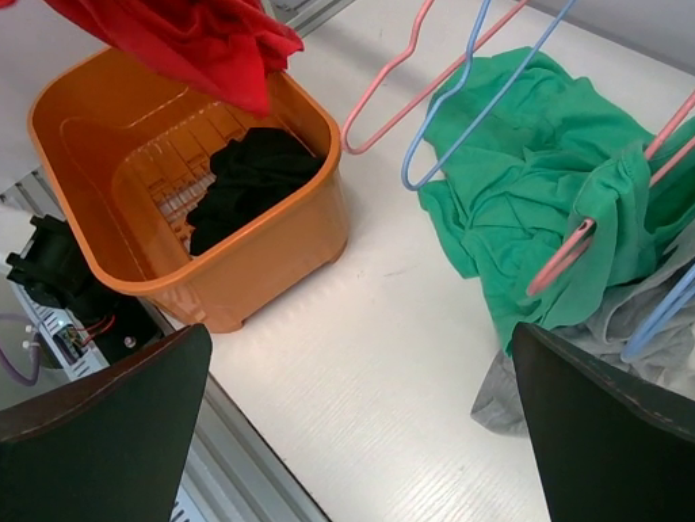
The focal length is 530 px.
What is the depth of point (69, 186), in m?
0.586
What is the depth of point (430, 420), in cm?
53.7
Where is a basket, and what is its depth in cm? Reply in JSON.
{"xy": [125, 136], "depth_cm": 74.6}
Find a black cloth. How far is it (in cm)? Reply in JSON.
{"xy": [260, 167], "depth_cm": 56.2}
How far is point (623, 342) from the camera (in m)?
0.452
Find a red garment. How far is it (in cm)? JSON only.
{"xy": [179, 4], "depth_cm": 44.2}
